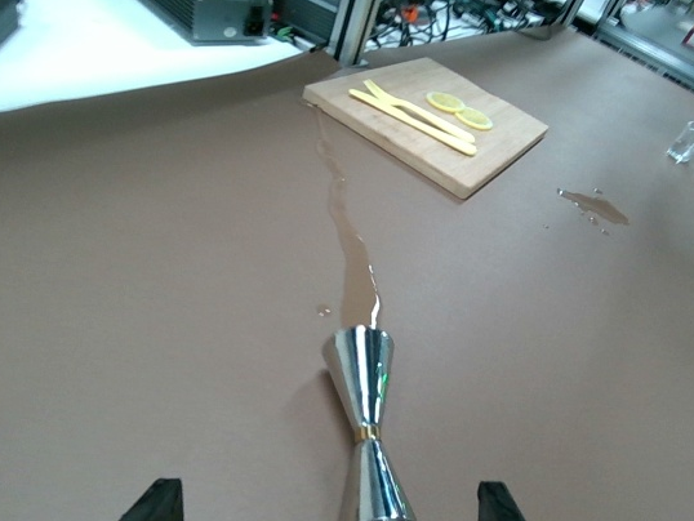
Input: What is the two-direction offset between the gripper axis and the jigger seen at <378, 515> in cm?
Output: right 1.8, down 5.9
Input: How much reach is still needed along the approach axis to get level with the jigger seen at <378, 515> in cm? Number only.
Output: 9.2
